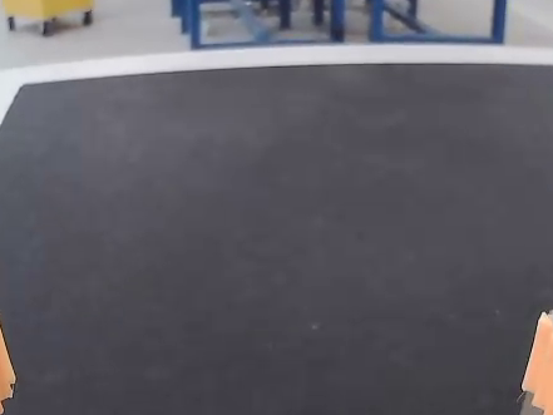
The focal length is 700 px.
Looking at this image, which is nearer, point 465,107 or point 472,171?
point 472,171

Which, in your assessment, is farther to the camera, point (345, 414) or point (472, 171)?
point (472, 171)

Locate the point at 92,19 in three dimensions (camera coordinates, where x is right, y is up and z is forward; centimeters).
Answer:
(-145.3, 148.8, 512.2)

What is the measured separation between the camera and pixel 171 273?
0.50m

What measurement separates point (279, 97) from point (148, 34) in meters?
3.98

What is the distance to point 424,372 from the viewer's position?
40.6cm

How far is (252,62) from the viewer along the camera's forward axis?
1016mm

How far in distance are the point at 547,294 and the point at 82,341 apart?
33.5 centimetres

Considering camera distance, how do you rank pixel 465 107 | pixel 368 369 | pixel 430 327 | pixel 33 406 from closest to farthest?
pixel 33 406, pixel 368 369, pixel 430 327, pixel 465 107

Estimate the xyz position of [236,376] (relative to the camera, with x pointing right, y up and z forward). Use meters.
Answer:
(-0.024, -0.101, 0.404)

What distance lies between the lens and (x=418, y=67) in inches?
39.96

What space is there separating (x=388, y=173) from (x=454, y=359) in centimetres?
27.9

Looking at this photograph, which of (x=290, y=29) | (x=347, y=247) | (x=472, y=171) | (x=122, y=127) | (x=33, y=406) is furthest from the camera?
(x=290, y=29)

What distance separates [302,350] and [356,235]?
0.512 ft

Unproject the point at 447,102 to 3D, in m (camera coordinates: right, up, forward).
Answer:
(0.222, 0.137, 0.869)

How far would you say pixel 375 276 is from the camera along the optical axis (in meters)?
0.50

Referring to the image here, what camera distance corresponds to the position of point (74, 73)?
0.98 m

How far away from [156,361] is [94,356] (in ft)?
0.13

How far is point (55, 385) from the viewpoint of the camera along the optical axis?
1.274 feet

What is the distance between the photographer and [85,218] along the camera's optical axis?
57.6cm

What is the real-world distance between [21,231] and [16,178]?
0.383 ft

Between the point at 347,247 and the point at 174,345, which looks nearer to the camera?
the point at 174,345

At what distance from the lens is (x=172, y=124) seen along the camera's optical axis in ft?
2.56
